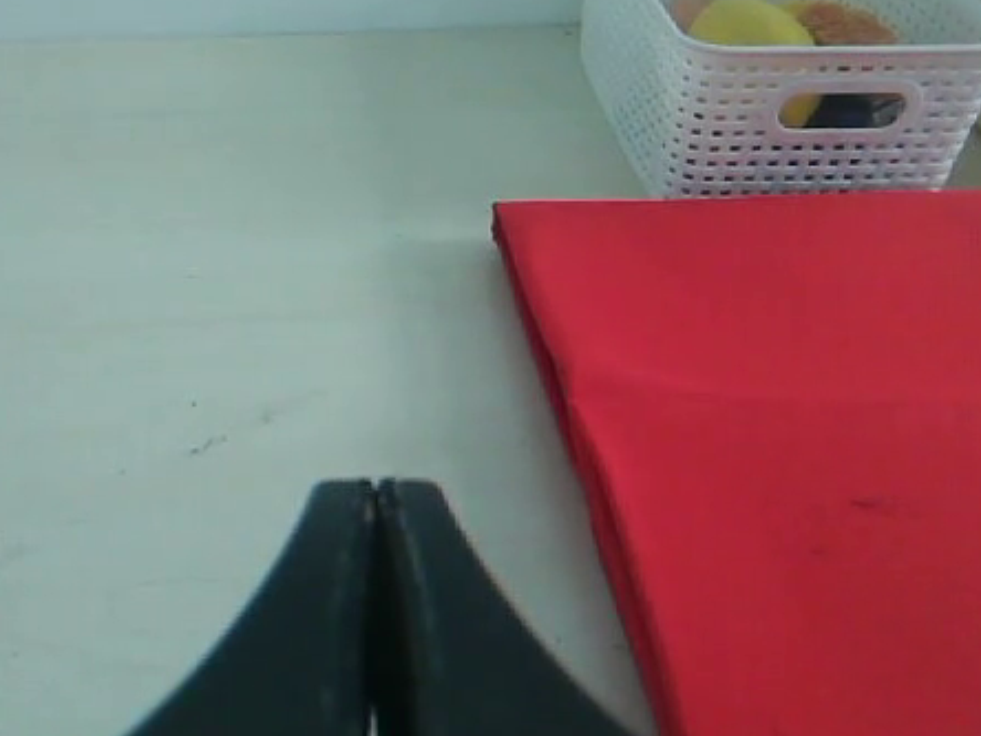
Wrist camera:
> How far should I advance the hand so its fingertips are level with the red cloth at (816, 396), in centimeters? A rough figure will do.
24
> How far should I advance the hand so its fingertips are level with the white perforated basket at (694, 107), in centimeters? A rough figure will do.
36
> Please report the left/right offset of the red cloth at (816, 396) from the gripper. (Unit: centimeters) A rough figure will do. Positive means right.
15
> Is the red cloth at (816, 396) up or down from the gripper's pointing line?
down
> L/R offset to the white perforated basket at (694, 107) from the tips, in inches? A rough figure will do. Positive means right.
5
